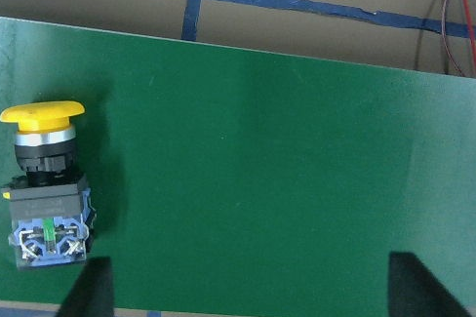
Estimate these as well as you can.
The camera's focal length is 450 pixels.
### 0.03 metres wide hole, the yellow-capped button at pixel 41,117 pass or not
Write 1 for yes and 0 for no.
1

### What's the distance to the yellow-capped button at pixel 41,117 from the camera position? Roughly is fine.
9 inches.

